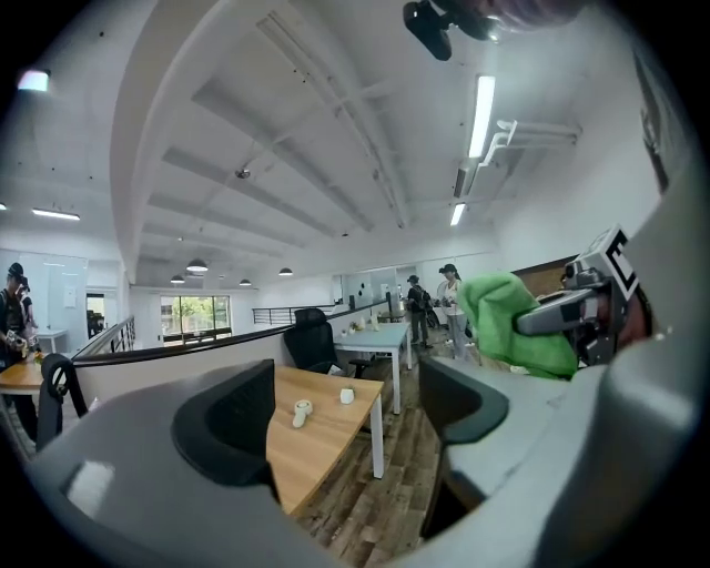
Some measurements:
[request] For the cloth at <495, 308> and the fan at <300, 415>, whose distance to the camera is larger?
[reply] fan
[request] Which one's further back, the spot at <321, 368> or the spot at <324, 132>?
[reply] spot at <324, 132>
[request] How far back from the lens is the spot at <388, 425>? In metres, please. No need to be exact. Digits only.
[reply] 1.3
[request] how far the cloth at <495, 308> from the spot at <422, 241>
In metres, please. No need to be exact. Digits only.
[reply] 6.0
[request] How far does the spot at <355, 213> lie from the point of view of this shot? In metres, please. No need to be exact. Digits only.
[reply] 4.8
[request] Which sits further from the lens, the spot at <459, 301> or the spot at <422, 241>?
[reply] spot at <422, 241>
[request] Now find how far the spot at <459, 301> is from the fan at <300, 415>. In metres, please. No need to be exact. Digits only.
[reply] 0.7
